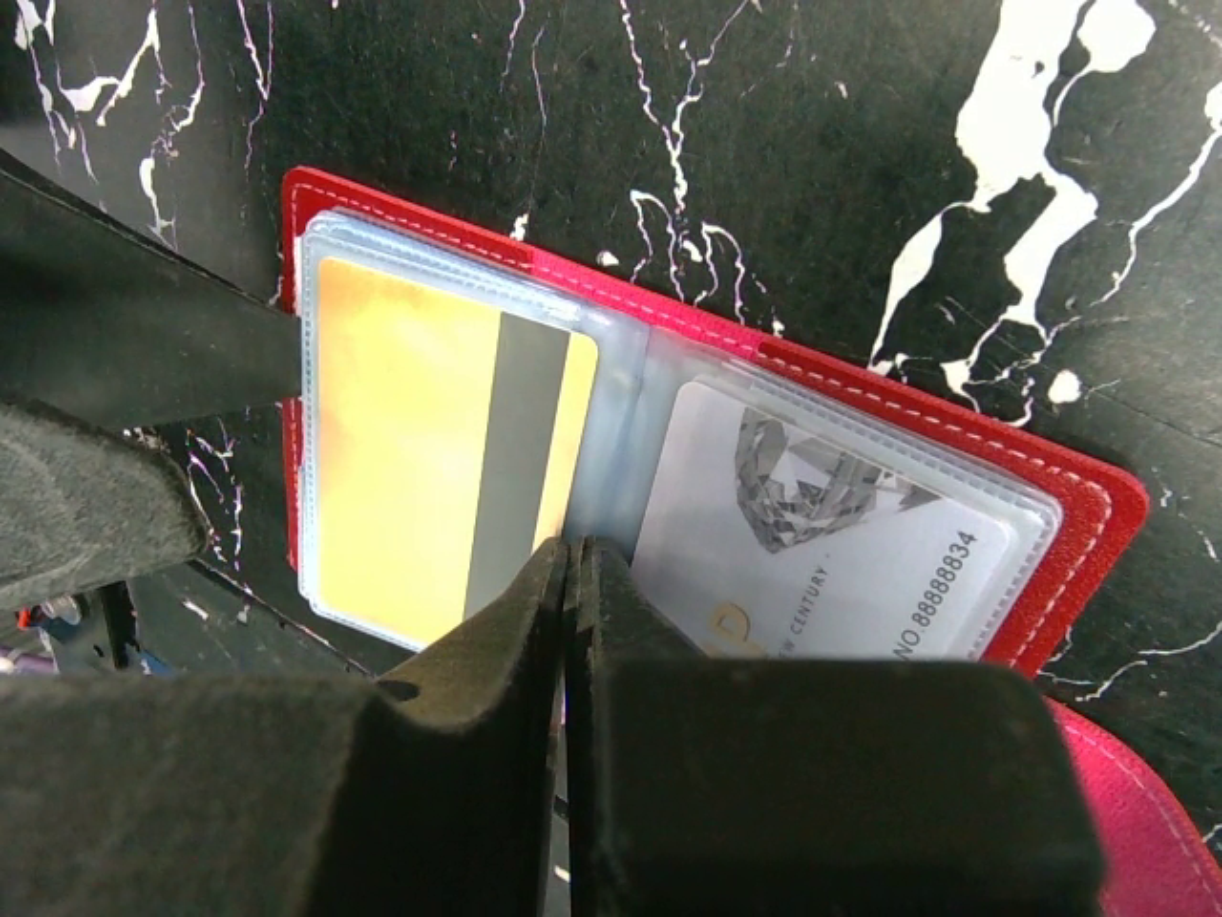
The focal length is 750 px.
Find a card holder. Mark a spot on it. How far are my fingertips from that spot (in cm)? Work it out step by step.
Where the fingertips would meet: pixel (571, 550), depth: about 14.9 cm
Card holder: pixel (791, 516), depth: about 12.3 cm
Forward = object depth - fingertip depth = 12.3 - 14.9 = -2.6 cm
Right of the fingertips: about 3.7 cm
Down from the fingertips: about -0.8 cm
Straight-line distance = sqrt(forward^2 + right^2 + down^2) = sqrt((-2.6)^2 + 3.7^2 + (-0.8)^2) = 4.6 cm
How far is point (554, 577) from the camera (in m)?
0.120
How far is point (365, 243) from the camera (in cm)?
13.8
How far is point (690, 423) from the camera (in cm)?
12.6
